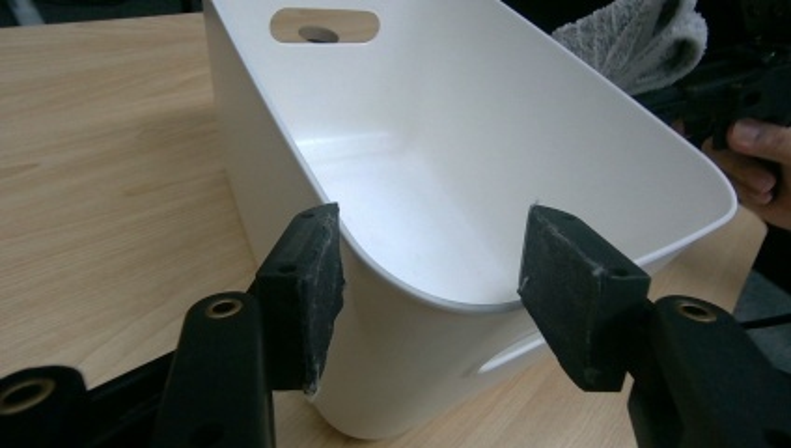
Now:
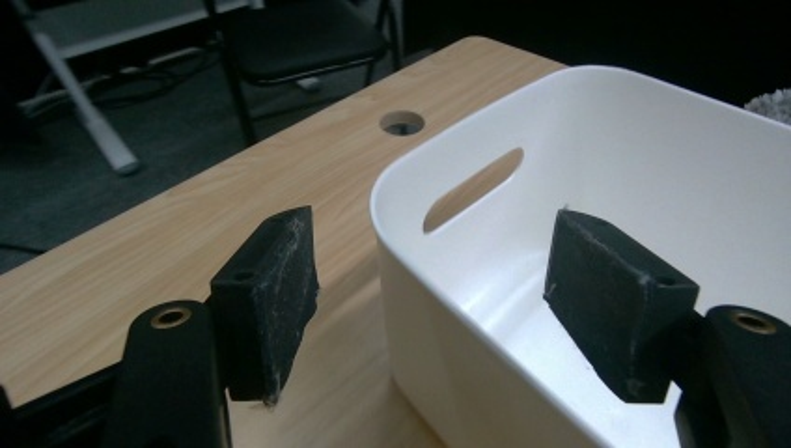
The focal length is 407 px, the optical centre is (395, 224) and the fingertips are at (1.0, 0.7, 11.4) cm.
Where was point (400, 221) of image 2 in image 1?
[242, 9]
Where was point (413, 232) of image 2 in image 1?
[257, 31]
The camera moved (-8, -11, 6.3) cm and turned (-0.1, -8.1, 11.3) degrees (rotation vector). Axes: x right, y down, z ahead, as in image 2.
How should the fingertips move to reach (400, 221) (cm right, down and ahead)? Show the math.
Match in image 1: (242, 9)
Lens distortion: small
Corrected for the turn = (242, 9) rotated by (0.1, 8.1, -11.3) degrees = (268, 45)
Disparity in y = 45 - 221 = -176 px
Pixels from centre = 45 - 224 = -179 px
Depth = (focal length · move down - pixels from centre · move ahead) / disparity = (407 · (-11) - (-179) · 6.3) / (-176) = (-4477 - (-1127.7)) / (-176) = -3349.3 / (-176) = 19.0 cm
Right of the camera = (x - centre x) · depth / focal length = (400 - 395) · 19.0 / 407 = 0.2 cm
Down from the camera = (y - centre y) · depth / focal length = (221 - 224) · 19.0 / 407 = -0.1 cm
Offset = (right, down, depth) - fingertips = (0.2, -0.1, 19.0) - (1.0, 0.7, 11.4) = (-0.8, -0.8, 7.6) cm
Would the fingertips close on that exact spot? no
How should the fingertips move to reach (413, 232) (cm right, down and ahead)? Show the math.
Match in image 1: (257, 31)
Lens distortion: small
Corrected for the turn = (257, 31) rotated by (0.1, 8.1, -11.3) degrees = (285, 62)
Disparity in y = 62 - 232 = -170 px
Pixels from centre = 62 - 224 = -162 px
Depth = (focal length · move down - pixels from centre · move ahead) / disparity = (407 · (-11) - (-162) · 6.3) / (-170) = (-4477 - (-1020.6)) / (-170) = -3456.4 / (-170) = 20.3 cm
Right of the camera = (x - centre x) · depth / focal length = (413 - 395) · 20.3 / 407 = 0.9 cm
Down from the camera = (y - centre y) · depth / focal length = (232 - 224) · 20.3 / 407 = 0.4 cm
Offset = (right, down, depth) - fingertips = (0.9, 0.4, 20.3) - (1.0, 0.7, 11.4) = (-0.1, -0.3, 8.9) cm
Would the fingertips close on that exact spot? no
